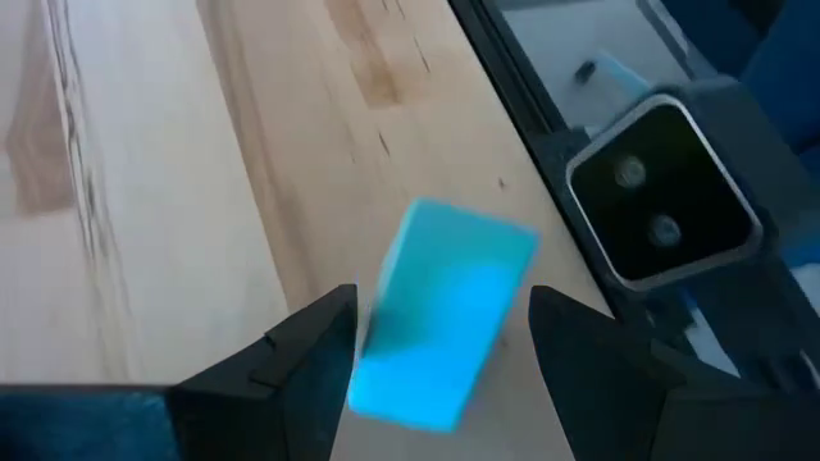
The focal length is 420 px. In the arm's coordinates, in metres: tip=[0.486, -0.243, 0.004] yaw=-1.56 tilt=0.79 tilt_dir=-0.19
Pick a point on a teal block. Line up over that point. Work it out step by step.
Teal block: pixel (442, 327)
Where the gripper would land: (451, 306)
Offset right in the picture ≈ -0.006 m
Offset up in the picture ≈ -0.008 m
Picture right, in the arm's axes = (cos(yaw), sin(yaw)) = (cos(-1.56), sin(-1.56)) = (0.011, -1.000)
Picture up, in the arm's axes = (-sin(yaw), cos(yaw)) = (1.000, 0.011)
Move = offset right * picture right + offset up * picture up = -0.006 * (0.011, -1.000) + (-0.008) * (1.000, 0.011) = (-0.008, 0.006) m
New position = tip + move = (0.486, -0.243) + (-0.008, 0.006) = (0.478, -0.237) m
Distance to move = sqrt((-0.008)^2 + 0.006^2) = 0.010 m
Lined up already (within 0.02 m)? 0.010 < 0.02, so yes
